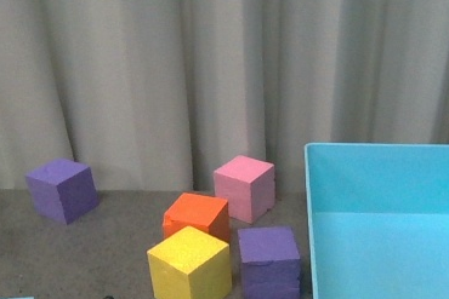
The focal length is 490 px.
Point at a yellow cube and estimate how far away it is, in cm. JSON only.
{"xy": [189, 268], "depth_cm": 46.1}
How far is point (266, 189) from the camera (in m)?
0.660
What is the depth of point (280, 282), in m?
0.488
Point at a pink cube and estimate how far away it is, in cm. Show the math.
Location: (244, 180)
Endpoints: (244, 156), (244, 220)
Size in the image = 220 - 156 = 64 px
Actual size ≈ 9.0 cm
Depth = focal length * actual size / size in the image = 490 * 9.0 / 64 = 68.9 cm
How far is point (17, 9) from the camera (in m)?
0.588
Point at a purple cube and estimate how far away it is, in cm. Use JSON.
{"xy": [63, 190], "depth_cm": 62.7}
